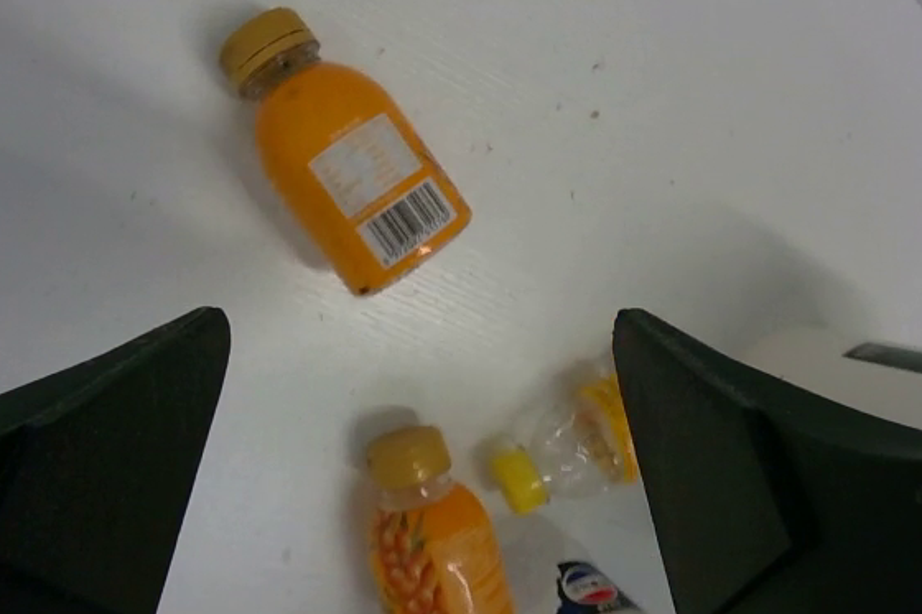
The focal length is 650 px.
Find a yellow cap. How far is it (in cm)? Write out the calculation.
Pixel: (272, 32)
Opposite edges: (224, 69), (299, 18)
Apparent size = sqrt((299 - 224)^2 + (69 - 18)^2) = 91 px
Real size ≈ 3.7 cm
Depth = focal length * real size / apparent size = 650 * 3.7 / 91 = 26.4 cm
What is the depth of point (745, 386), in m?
0.09
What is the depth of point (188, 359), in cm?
12.9
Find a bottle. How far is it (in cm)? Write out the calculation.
Pixel: (349, 167)
Opposite edges: (246, 23), (418, 262)
Apparent size = sqrt((418 - 246)^2 + (262 - 23)^2) = 294 px
Real size ≈ 11.8 cm
Depth = focal length * real size / apparent size = 650 * 11.8 / 294 = 26.1 cm
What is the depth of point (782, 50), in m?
0.41
